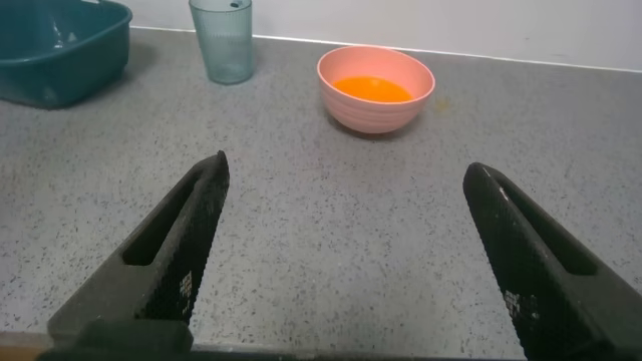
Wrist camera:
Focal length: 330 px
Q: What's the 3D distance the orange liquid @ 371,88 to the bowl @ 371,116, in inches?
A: 4.1 in
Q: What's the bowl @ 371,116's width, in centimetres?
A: 13.6 cm
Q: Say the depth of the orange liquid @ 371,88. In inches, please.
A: 18.3 in
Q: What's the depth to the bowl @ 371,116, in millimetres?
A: 377 mm
